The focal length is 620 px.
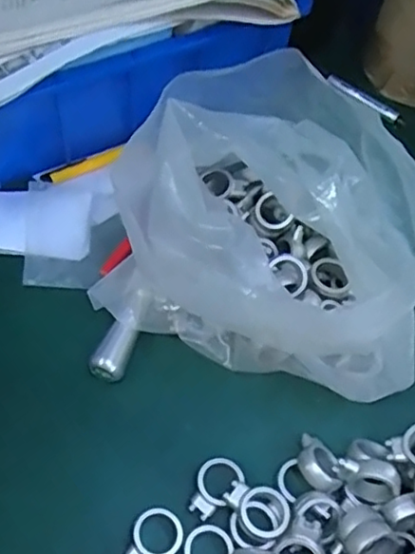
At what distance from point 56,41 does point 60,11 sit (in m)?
0.024

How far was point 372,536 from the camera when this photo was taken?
0.307 meters

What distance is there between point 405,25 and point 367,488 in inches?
13.37

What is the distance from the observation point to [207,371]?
0.378m

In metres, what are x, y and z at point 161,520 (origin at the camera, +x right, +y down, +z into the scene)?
(-0.024, 0.128, 0.322)

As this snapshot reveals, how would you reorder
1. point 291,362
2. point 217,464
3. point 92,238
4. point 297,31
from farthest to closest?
point 297,31
point 92,238
point 291,362
point 217,464

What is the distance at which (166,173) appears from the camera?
33.3 cm

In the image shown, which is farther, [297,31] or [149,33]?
[297,31]

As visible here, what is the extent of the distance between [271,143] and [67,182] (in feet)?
0.513

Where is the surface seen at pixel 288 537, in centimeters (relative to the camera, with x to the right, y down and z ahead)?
(4.0, 13.1, 31.3)

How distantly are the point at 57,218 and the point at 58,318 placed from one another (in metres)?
0.078

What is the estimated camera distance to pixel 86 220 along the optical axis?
42.8 cm

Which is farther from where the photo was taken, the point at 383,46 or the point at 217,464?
the point at 383,46

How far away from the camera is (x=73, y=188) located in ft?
1.434

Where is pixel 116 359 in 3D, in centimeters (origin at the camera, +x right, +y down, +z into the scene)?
(-5.4, 4.9, 36.3)

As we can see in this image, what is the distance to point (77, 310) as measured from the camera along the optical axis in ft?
1.279

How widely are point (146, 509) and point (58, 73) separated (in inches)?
10.40

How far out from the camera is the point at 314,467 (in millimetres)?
335

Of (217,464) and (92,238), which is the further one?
(92,238)

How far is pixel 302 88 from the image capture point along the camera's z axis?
356 millimetres

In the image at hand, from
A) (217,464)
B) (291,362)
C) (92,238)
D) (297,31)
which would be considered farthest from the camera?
(297,31)

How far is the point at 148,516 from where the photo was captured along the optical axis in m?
0.323

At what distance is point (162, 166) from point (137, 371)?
125 mm
